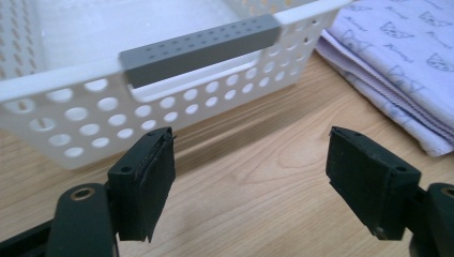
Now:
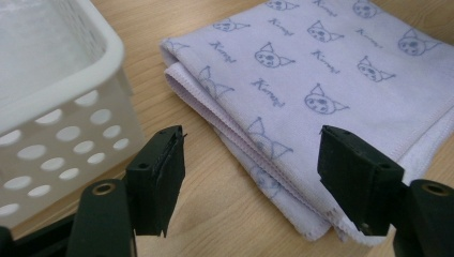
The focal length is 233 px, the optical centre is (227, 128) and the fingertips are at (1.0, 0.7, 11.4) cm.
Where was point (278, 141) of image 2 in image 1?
[415, 80]
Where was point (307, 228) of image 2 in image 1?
[438, 145]
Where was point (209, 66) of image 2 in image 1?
[351, 30]
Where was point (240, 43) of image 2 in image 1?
[367, 19]
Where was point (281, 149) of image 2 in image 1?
[418, 86]
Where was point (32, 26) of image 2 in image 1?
out of view
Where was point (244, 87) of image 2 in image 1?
[379, 46]
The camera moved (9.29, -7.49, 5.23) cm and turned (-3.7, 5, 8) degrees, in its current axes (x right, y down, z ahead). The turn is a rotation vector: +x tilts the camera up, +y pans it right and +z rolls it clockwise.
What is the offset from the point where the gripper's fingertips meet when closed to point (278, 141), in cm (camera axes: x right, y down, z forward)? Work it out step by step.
Match in image 1: (415, 80)
Lens distortion: small
With the camera's turn undone = (415, 80) rotated by (3.7, -5, -8) degrees = (378, 44)
Disparity in x = 378 - 278 = 100 px
Pixels from centre = 378 - 227 = 151 px
Depth = (focal length * move right - pixels from centre * move ahead) / disparity = (233 * 9.29 - 151 * 5.23) / 100 = (2164.57 - 789.73) / 100 = 1374.84 / 100 = 13.7 cm
Right of the camera = (x - centre x) * depth / focal length = (278 - 227) * 13.7 / 233 = 3.0 cm
Down from the camera = (y - centre y) * depth / focal length = (141 - 128) * 13.7 / 233 = 0.8 cm
From the fingertips = (right, down, depth) - fingertips = (3.0, 0.8, 13.7) - (1.0, 0.7, 11.4) = (2.0, 0.1, 2.3) cm
Between the fingers? no
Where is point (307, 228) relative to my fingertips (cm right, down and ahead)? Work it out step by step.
Match in image 1: (438, 145)
Lens distortion: small
With the camera's turn undone = (438, 145) rotated by (3.7, -5, -8) degrees = (403, 103)
Disparity in y = 103 - 228 = -125 px
Pixels from centre = 103 - 128 = -25 px
Depth = (focal length * move down - pixels from centre * move ahead) / disparity = (233 * (-7.49) - (-25) * 5.23) / (-125) = (-1745.17 - (-130.75)) / (-125) = -1614.42 / (-125) = 12.9 cm
Right of the camera = (x - centre x) * depth / focal length = (307 - 227) * 12.9 / 233 = 4.4 cm
Down from the camera = (y - centre y) * depth / focal length = (228 - 128) * 12.9 / 233 = 5.5 cm
From the fingertips = (right, down, depth) - fingertips = (4.4, 5.5, 12.9) - (1.0, 0.7, 11.4) = (3.4, 4.8, 1.5) cm
Between the fingers? no
